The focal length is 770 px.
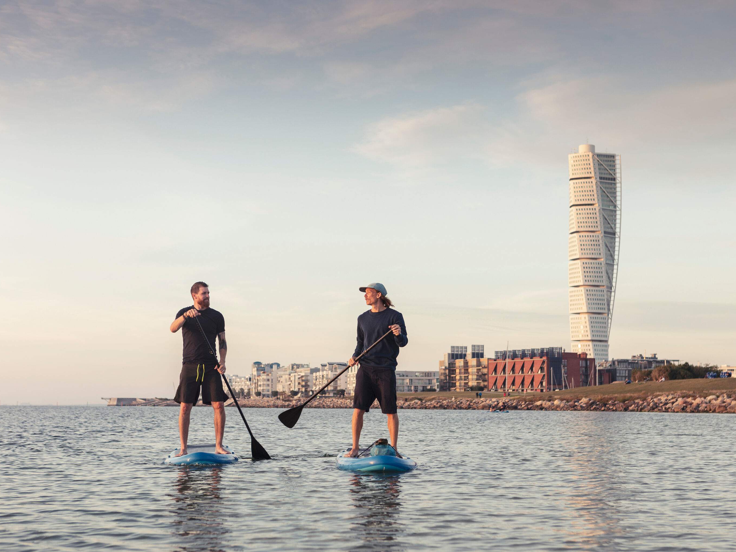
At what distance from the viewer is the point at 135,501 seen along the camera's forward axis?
1036cm

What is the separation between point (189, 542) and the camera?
7.44 metres

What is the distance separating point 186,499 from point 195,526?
2.09 m

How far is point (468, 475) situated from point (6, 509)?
7.62 meters

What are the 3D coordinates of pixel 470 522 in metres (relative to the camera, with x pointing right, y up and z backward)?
(1.16, -2.78, -8.70)

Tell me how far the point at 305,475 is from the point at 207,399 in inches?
84.4

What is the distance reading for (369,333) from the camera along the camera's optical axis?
43.4ft

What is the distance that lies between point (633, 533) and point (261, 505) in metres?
4.47

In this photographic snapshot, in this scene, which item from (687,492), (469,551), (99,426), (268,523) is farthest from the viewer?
(99,426)

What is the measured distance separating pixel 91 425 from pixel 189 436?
67.4 ft

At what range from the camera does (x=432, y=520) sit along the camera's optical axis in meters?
8.80

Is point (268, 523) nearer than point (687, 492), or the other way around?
point (268, 523)

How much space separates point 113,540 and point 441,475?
23.1 ft

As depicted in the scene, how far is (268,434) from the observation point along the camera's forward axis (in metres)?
31.9

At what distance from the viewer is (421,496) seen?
420 inches

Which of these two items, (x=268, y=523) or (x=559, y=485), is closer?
(x=268, y=523)

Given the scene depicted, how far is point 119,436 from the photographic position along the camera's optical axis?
31574 millimetres

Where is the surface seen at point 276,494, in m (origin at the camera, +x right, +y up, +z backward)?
(-1.28, -3.07, -10.85)

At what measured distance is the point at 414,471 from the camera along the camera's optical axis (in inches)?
554

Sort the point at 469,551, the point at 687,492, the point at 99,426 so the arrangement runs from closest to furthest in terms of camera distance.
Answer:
the point at 469,551 < the point at 687,492 < the point at 99,426

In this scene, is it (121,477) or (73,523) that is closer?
(73,523)

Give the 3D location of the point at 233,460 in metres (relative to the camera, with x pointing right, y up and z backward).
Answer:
(-2.53, -3.48, -14.62)

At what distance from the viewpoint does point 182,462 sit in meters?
14.2
